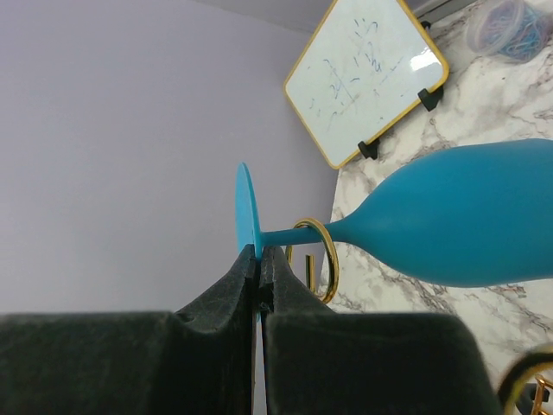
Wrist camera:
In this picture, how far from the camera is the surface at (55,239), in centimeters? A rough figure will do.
61
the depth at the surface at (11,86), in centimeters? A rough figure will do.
56
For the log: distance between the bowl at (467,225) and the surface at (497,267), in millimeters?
27
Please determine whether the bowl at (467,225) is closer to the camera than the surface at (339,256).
yes
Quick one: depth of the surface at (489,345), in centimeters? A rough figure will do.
37
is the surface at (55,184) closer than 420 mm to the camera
no
